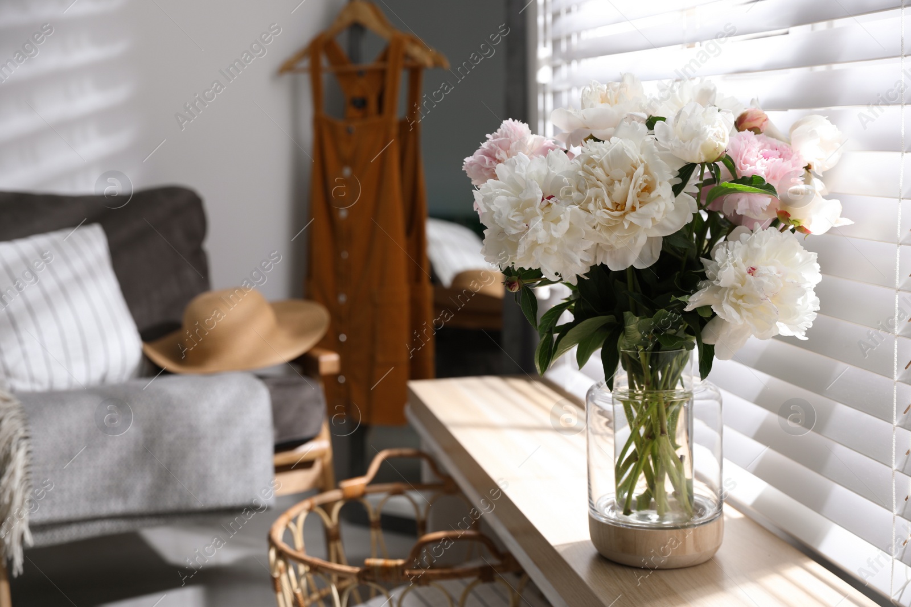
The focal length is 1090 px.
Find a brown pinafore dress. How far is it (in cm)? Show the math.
Location: (369, 234)
Endpoints: (333, 40), (380, 422)
Span in pixels = √((380 - 333)² + (422 - 40)²) = 385 px
Real span ≈ 89.6 cm
Distance from the camera = focal length × real span / span in pixels = 1090 × 89.6 / 385 = 253.7 cm
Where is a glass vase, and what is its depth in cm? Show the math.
Location: (655, 462)
Endpoints: (653, 351), (657, 566)
Span in pixels = √((657 - 653)² + (566 - 351)²) = 215 px
Real span ≈ 26.0 cm
Distance from the camera = focal length × real span / span in pixels = 1090 × 26.0 / 215 = 131.8 cm
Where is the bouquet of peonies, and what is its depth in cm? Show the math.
Location: (657, 234)
Endpoints: (485, 238), (846, 223)
Span in pixels = √((846 - 485)² + (238 - 223)²) = 361 px
Real span ≈ 40.8 cm
Distance from the camera = focal length × real span / span in pixels = 1090 × 40.8 / 361 = 123.2 cm
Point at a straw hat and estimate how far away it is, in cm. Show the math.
Location: (239, 332)
Endpoints: (142, 349), (328, 318)
Span in pixels = √((328 - 142)² + (349 - 318)²) = 189 px
Real span ≈ 39.1 cm
Distance from the camera = focal length × real span / span in pixels = 1090 × 39.1 / 189 = 225.5 cm
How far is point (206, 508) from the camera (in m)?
2.030
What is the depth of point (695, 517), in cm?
132.4
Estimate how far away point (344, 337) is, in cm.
258.7
